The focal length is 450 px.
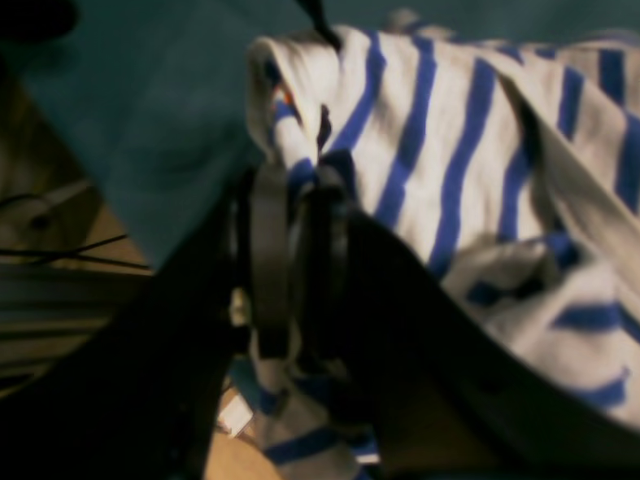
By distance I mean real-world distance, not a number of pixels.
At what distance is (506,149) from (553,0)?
115 mm

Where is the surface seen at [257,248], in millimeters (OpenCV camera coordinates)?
(-13, 2, 89)

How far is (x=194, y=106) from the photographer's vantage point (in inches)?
11.13

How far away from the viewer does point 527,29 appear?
0.724 feet

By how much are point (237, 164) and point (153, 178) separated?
6.3cm

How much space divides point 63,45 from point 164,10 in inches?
3.81

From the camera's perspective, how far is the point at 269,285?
9.1cm

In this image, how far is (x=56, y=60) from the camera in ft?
1.088

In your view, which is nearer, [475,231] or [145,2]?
[475,231]

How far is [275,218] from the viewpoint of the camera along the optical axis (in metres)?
0.091

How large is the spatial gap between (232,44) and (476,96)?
0.182 m

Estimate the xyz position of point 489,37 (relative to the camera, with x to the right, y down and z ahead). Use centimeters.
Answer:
(8.6, -10.3, 22.6)

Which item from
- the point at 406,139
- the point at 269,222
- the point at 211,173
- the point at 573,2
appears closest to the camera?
the point at 269,222

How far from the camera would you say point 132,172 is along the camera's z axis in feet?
0.963

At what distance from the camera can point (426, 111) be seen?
5.98 inches

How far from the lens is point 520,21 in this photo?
0.222 metres

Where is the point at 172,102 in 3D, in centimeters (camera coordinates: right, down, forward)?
(-9.8, -9.2, 28.9)

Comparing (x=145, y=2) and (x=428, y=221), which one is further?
(x=145, y=2)

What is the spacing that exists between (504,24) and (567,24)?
2.8 cm

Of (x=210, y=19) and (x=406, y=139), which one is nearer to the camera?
(x=406, y=139)

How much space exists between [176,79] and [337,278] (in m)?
0.252

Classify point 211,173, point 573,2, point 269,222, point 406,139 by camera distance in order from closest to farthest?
point 269,222, point 406,139, point 573,2, point 211,173

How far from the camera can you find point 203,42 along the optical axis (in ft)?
0.941
